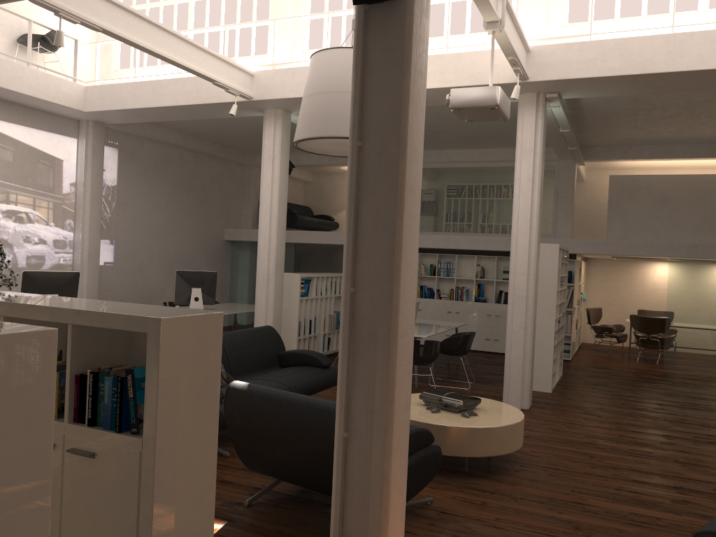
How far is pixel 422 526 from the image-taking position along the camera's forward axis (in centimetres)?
532

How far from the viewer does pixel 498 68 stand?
9.27 m

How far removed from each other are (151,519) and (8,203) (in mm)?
10985

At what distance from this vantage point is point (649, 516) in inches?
227

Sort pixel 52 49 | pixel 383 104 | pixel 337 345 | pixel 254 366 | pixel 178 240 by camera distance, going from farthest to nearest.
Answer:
pixel 178 240 → pixel 337 345 → pixel 52 49 → pixel 254 366 → pixel 383 104

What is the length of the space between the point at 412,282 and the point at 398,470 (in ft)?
4.12

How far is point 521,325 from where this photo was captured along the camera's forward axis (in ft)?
32.1

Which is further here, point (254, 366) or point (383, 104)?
point (254, 366)

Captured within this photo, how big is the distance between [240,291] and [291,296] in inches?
269

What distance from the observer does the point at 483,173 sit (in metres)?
16.7

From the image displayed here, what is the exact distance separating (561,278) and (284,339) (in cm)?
561

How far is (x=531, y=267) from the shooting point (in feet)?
32.1

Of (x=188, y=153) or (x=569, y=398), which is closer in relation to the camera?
(x=569, y=398)

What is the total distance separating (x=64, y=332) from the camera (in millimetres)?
4068

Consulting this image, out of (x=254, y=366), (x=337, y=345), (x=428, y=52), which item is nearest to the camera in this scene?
(x=254, y=366)

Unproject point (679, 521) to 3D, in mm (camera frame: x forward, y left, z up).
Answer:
(5692, -2956, -2320)

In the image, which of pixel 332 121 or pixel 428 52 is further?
pixel 428 52

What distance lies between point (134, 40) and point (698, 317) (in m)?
12.8

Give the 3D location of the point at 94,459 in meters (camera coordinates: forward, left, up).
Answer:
(3.36, 1.43, -1.04)

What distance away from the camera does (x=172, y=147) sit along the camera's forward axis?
1642 centimetres

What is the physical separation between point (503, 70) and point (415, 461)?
625 cm

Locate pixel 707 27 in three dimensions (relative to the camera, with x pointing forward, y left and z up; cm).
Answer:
(914, -516, 355)

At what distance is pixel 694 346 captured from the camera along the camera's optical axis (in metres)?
14.0
